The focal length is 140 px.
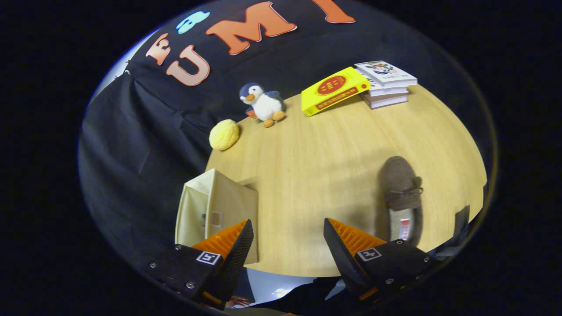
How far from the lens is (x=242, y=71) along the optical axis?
581mm

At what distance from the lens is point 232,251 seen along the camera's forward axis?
0.080 meters

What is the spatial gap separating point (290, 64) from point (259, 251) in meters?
0.853

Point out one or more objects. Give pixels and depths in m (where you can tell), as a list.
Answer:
- cream fabric storage box (206, 215)
- yellow book (333, 89): 0.413 m
- penguin plush (264, 105): 0.532 m
- wooden table (316, 167): 0.378 m
- brown moccasin shoe (400, 195): 0.175 m
- yellow round plush (224, 135): 0.612 m

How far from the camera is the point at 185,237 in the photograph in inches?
11.54

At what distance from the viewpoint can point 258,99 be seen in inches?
20.41

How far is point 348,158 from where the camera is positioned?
1.130 ft

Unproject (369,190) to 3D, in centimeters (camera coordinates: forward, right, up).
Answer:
(27.8, 18.6, -6.7)

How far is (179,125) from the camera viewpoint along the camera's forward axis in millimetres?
855

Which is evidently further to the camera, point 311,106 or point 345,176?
point 311,106

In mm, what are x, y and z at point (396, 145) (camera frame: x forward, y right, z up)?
(288, 284, 53)

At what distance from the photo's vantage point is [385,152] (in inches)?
11.71

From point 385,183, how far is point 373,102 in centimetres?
31.6

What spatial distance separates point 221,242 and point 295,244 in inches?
10.07

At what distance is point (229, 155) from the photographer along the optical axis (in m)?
0.636

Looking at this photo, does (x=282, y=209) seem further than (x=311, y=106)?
No

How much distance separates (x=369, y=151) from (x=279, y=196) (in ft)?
0.909

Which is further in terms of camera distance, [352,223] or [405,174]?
[352,223]
